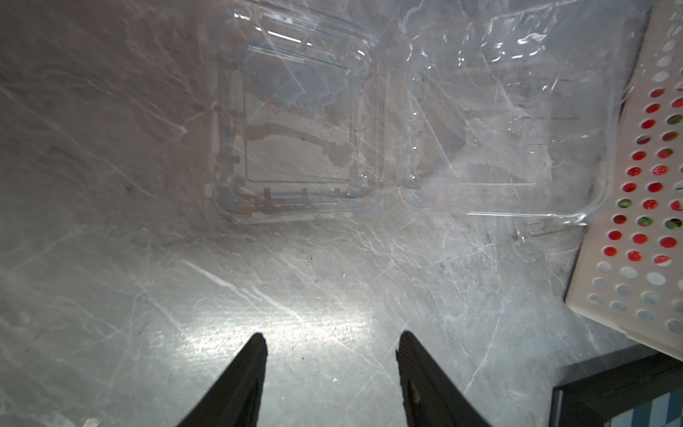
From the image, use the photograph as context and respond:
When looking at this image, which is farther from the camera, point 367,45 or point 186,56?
point 367,45

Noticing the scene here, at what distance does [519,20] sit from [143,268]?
0.316 m

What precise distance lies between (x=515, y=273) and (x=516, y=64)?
170 mm

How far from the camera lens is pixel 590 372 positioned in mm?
270

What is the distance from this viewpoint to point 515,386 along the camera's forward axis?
232 mm

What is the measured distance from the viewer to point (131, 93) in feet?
0.394

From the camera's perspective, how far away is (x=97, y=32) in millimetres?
114

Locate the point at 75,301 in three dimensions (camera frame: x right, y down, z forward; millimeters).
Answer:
(-131, 43, 120)

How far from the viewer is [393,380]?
0.609ft

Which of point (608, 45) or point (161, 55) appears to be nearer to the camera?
point (161, 55)

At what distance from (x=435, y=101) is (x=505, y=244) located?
5.27 inches

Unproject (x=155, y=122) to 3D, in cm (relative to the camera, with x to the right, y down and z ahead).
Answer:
(-9.4, -4.3, 12.4)

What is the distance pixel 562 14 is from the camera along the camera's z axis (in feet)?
0.691

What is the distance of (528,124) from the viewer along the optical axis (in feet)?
0.684

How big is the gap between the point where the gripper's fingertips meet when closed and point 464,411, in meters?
0.048

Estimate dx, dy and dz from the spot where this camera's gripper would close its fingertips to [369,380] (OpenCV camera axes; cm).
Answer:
(2.5, 6.9, 8.4)

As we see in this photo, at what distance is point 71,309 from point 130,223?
0.048 meters

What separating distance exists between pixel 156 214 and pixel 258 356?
9.6 centimetres

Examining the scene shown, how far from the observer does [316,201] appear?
15.5 cm

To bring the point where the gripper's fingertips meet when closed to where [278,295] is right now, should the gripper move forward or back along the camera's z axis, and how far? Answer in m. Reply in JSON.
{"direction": "forward", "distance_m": 0.057}

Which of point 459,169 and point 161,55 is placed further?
point 459,169

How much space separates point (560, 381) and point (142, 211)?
15.86 inches

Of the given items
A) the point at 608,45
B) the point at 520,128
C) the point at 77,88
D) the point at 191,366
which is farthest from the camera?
the point at 608,45

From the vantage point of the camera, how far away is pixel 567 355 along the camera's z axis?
0.838ft

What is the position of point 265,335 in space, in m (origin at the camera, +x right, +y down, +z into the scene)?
(-0.044, 0.075, 0.152)

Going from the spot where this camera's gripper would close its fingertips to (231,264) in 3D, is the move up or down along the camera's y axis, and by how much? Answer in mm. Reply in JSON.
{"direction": "up", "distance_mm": 20}

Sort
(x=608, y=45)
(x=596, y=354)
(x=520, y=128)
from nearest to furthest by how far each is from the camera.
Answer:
(x=520, y=128) < (x=608, y=45) < (x=596, y=354)
